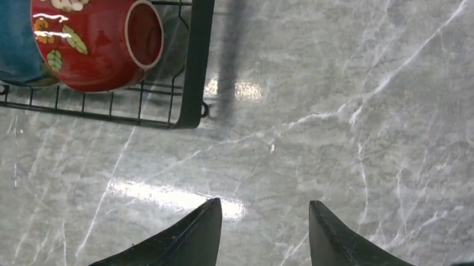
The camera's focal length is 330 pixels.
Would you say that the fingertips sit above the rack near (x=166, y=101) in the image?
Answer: no
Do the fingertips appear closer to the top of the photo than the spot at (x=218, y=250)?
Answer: yes
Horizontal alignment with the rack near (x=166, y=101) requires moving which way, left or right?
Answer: left
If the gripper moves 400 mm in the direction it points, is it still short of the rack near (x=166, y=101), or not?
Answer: no
